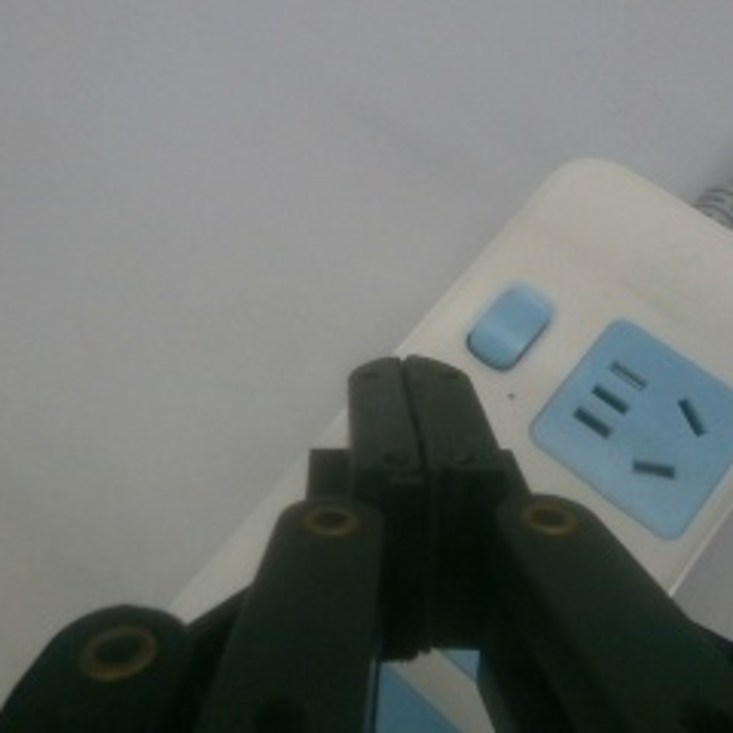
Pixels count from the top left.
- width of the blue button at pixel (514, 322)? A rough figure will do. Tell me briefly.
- Around 0.01m, I'd say.
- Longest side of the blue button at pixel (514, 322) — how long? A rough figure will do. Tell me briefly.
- It comes to about 0.02m.
